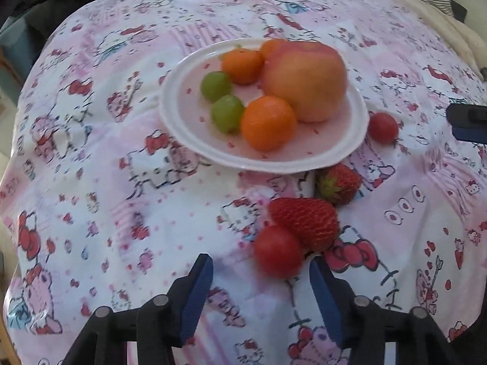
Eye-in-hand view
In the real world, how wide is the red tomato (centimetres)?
approx. 3 cm
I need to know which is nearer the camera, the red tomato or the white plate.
the red tomato
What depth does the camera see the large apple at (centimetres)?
approx. 14 cm
